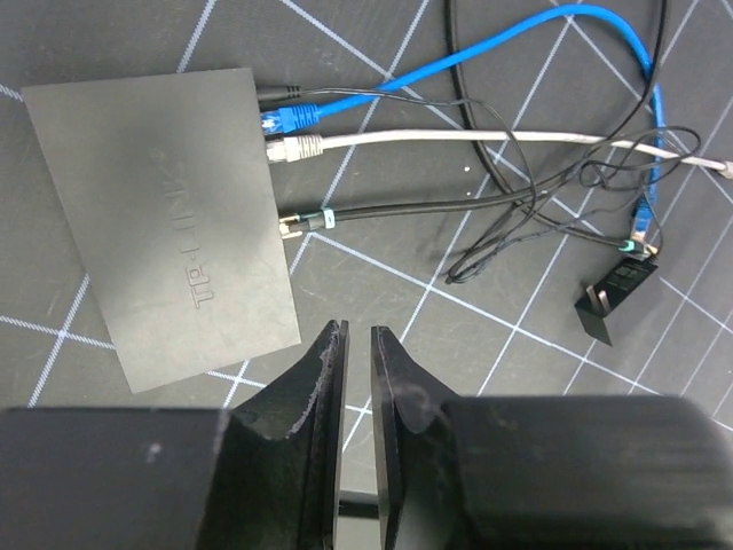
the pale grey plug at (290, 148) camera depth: 248 millimetres
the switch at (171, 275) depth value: 235 millimetres
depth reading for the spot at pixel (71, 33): 209 millimetres
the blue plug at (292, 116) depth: 245 millimetres
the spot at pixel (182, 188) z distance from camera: 225 millimetres
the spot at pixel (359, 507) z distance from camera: 381 millimetres
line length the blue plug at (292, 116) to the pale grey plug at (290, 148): 17 millimetres
